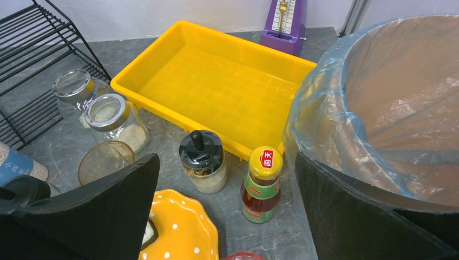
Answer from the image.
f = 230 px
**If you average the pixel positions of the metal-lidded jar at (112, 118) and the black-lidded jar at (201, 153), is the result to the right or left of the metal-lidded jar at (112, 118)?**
Right.

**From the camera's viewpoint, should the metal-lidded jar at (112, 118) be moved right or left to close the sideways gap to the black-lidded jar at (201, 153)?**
Right.

